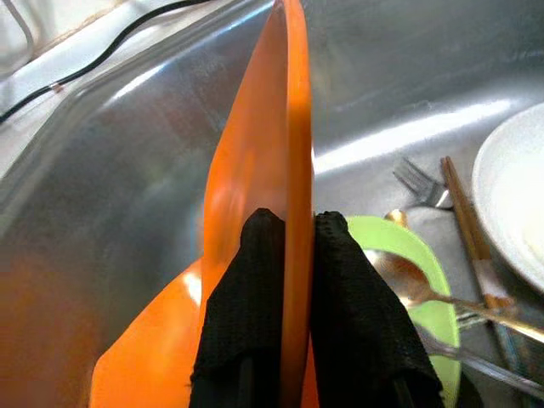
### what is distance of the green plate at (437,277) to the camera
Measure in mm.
approx. 230 mm

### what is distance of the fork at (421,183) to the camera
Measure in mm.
approx. 294 mm

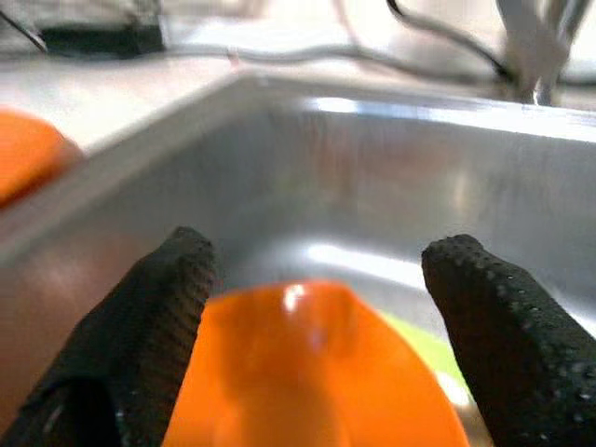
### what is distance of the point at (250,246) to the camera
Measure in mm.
approx. 340 mm

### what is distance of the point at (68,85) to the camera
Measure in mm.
approx. 367 mm

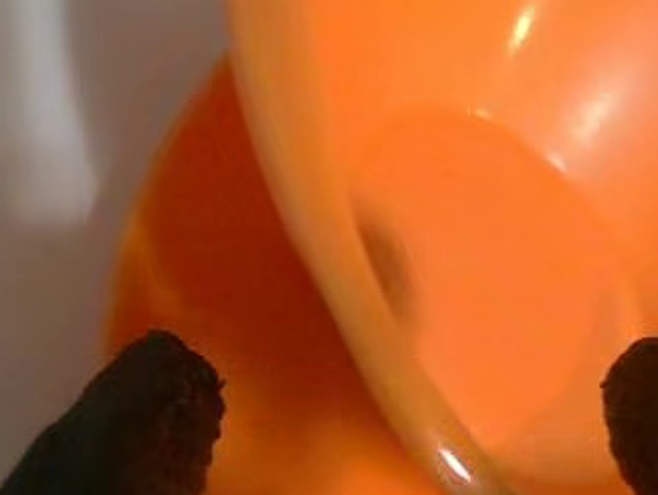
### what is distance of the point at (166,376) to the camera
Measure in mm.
approx. 88 mm

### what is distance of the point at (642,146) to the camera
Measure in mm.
approx. 208 mm

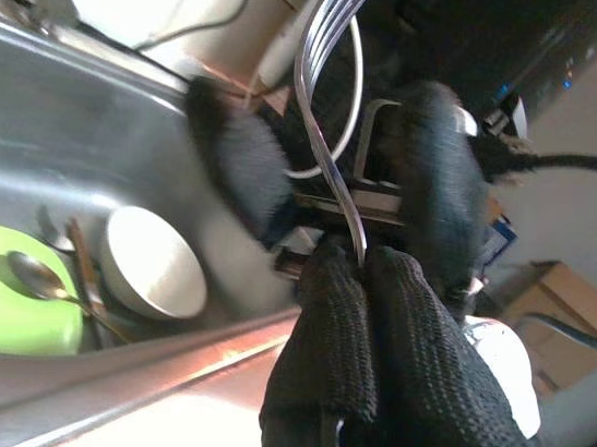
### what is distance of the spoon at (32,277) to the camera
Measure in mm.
approx. 431 mm

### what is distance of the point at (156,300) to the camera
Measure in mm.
approx. 533 mm

